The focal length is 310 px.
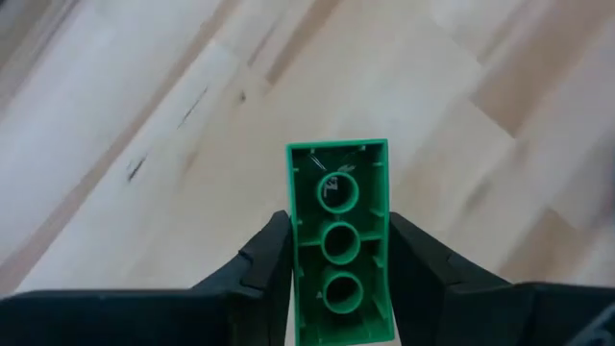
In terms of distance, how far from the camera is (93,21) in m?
0.168

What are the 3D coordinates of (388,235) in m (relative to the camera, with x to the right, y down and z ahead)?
(0.023, 0.018, 0.092)

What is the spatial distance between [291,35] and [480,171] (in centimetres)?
13.8

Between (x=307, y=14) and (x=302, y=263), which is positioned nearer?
(x=302, y=263)

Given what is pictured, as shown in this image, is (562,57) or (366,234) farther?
(562,57)

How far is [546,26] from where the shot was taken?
7.32 inches

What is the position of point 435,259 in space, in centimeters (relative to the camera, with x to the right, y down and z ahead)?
(3.0, 2.0, 7.3)

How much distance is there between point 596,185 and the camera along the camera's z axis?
193 mm

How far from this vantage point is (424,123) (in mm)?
184

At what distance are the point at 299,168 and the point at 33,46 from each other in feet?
0.571

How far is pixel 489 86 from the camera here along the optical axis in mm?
185

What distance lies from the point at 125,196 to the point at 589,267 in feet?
0.939

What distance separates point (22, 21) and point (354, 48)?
7.10 inches

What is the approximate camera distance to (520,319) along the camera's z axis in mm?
44

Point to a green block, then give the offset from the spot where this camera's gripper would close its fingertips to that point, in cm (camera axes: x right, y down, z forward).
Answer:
(338,241), offset (-0.1, 0.2, -0.9)

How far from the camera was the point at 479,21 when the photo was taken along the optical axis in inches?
7.21

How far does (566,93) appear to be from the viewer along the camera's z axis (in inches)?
7.43
